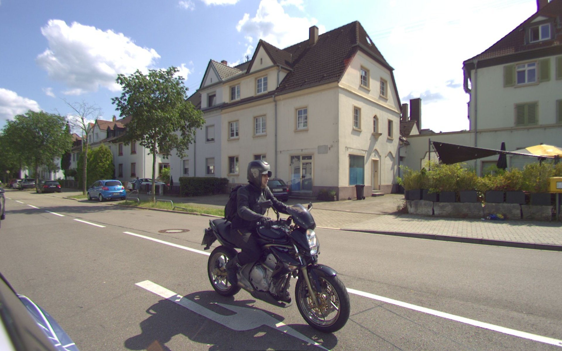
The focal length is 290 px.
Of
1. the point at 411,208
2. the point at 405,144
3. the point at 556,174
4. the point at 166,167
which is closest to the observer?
the point at 556,174

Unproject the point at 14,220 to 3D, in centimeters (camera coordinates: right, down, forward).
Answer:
(-984, 169, 1097)

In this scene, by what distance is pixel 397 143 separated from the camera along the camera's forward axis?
82.6 feet

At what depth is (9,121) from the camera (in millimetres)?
38723

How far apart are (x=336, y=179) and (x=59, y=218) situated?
45.9 feet

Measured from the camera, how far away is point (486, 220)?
384 inches

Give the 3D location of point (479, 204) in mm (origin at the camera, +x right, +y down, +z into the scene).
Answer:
(7220, 1047, 10397)

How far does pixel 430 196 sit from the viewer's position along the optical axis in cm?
1139

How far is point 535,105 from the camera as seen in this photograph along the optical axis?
2130cm

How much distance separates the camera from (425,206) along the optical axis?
37.6 ft

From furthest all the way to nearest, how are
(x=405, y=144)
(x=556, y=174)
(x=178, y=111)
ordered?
(x=405, y=144), (x=178, y=111), (x=556, y=174)

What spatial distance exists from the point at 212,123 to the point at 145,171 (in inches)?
620

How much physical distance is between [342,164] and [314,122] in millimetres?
3298

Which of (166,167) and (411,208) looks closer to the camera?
(411,208)

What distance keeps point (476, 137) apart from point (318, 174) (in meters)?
14.3

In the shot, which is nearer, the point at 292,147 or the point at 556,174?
the point at 556,174

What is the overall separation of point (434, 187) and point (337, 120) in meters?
8.06

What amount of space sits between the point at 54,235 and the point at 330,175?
14.2 meters

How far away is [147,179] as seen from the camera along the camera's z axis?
3204cm

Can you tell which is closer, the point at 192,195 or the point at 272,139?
the point at 272,139

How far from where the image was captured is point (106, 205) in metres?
18.2

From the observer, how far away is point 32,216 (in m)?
12.1

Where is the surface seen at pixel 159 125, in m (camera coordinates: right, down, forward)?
(-6.08, -2.49, 15.16)
